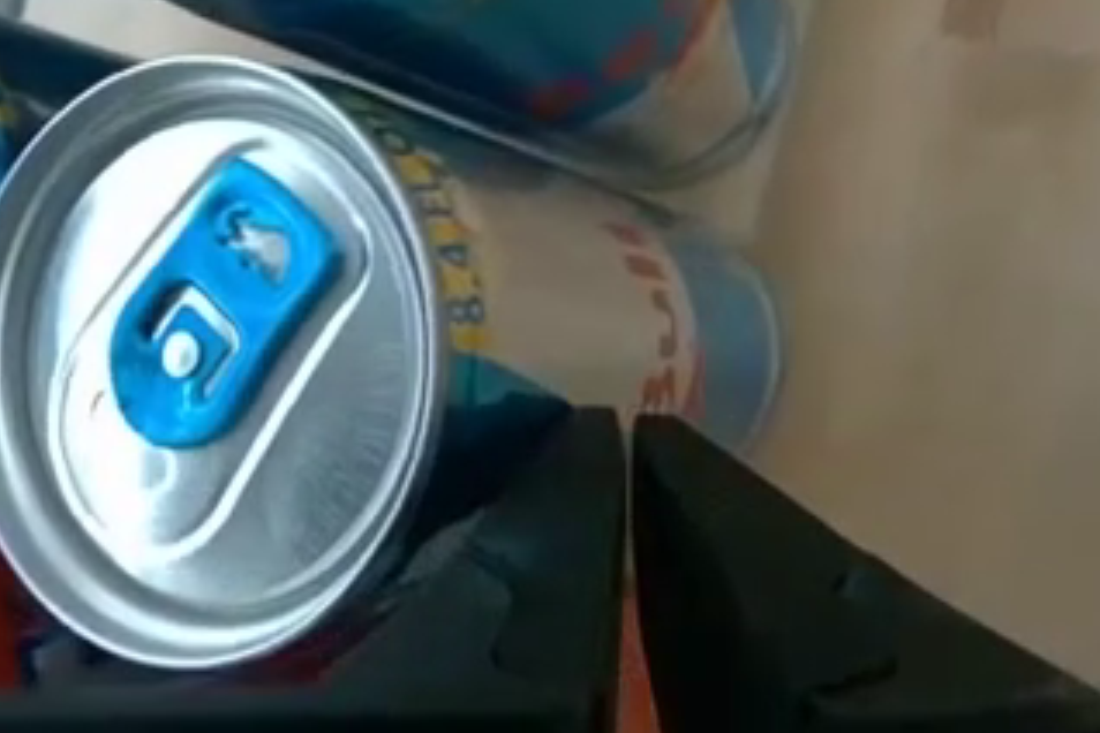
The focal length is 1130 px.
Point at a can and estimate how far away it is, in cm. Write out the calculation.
Position in the image: (299, 299)
Endpoints: (217, 61), (430, 526)
Size in pixels = √((430 - 217)² + (526 - 61)²) = 511 px
Real size ≈ 4.4 cm
Distance from the camera = focal length × real size / size in pixels = 1130 × 4.4 / 511 = 9.7 cm
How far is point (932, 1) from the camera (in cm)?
24.6
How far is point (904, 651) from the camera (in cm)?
6.1
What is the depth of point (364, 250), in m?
0.092
